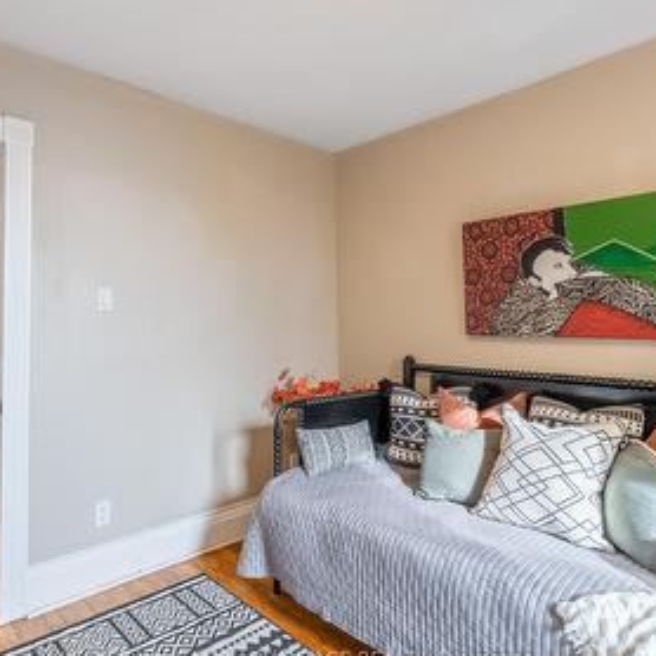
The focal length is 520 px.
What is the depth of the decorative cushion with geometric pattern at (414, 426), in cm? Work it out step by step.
Endpoints: (413, 389), (409, 466)
Real size ≈ 37.5 cm
Size in the image = √((413 − 409)² + (466 − 389)²) = 77 px
Depth = focal length × real size / size in the image = 520 × 37.5 / 77 = 253.2 cm
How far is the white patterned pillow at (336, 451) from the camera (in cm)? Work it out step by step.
Endpoints: (299, 453), (374, 443)
Real size ≈ 35.1 cm
Size in the image = √((374 − 299)² + (453 − 443)²) = 76 px
Depth = focal length × real size / size in the image = 520 × 35.1 / 76 = 240.2 cm
